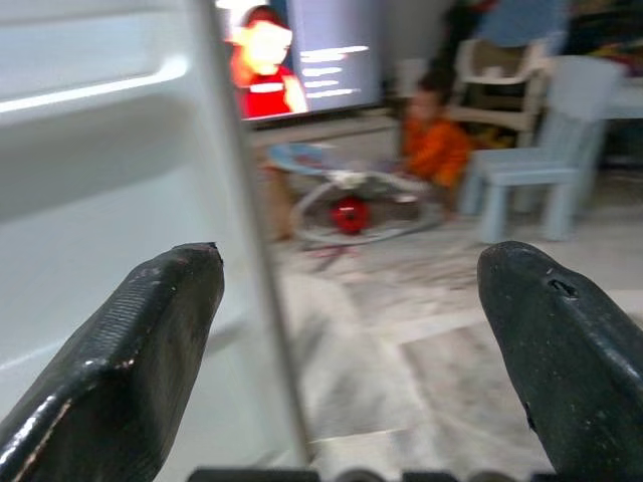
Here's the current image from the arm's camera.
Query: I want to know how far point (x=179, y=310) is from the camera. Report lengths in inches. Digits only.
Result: 2.8
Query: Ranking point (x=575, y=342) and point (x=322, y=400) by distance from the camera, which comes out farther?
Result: point (x=322, y=400)
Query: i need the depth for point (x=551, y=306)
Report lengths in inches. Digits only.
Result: 2.8
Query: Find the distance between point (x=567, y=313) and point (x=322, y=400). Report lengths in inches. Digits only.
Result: 39.4
